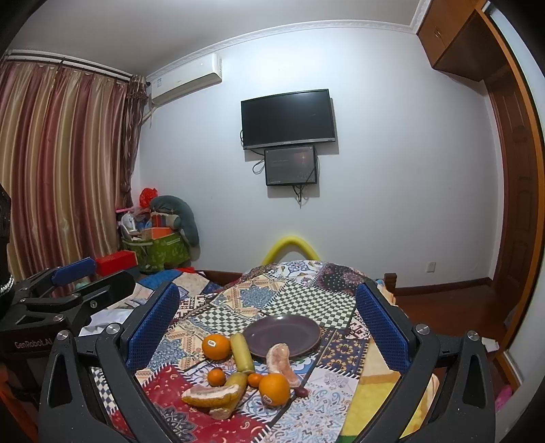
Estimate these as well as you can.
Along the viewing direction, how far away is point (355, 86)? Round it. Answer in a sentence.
The camera is 1.3 m from point (355, 86).

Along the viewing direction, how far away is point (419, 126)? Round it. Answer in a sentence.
The camera is 1.2 m from point (419, 126).

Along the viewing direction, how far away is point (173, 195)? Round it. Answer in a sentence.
The camera is 1.9 m from point (173, 195).

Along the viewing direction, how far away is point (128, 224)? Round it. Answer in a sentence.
The camera is 1.7 m from point (128, 224).

